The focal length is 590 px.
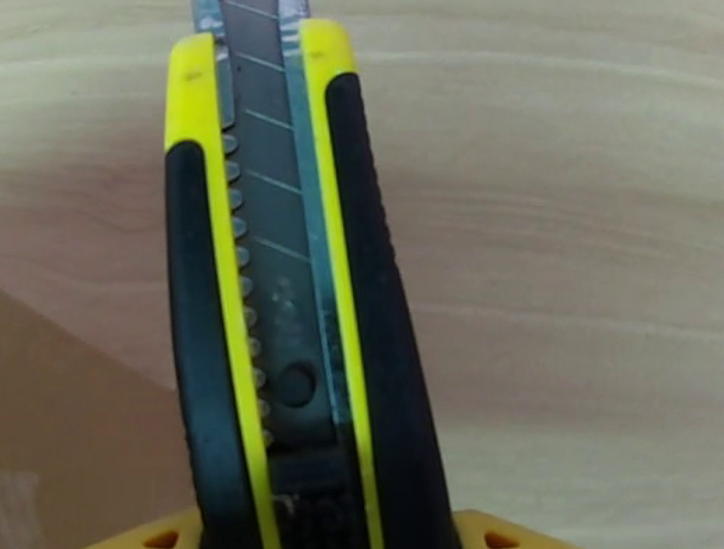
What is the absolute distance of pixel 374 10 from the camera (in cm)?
27.2

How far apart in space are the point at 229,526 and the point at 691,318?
21.7 cm

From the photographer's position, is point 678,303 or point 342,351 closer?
point 342,351

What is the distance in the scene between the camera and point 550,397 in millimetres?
213

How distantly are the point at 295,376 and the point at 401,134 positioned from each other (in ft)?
0.63

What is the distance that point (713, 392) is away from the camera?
0.680ft

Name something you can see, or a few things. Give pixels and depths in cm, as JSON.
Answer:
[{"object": "yellow-black utility knife", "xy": [288, 271], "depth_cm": 7.8}]

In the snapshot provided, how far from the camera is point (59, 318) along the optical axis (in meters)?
0.23

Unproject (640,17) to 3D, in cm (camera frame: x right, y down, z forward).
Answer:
(15.3, -13.5, 26.4)

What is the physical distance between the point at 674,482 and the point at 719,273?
0.303 feet

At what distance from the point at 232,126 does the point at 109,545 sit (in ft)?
0.21

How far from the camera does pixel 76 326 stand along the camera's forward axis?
0.23 meters

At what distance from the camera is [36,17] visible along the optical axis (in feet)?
0.96

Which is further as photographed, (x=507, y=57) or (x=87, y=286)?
(x=507, y=57)

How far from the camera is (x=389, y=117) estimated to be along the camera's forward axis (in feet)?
0.83

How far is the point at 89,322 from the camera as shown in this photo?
233 millimetres

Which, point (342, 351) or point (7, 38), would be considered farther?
point (7, 38)

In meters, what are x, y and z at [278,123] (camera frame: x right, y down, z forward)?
(-0.012, -0.022, 0.083)
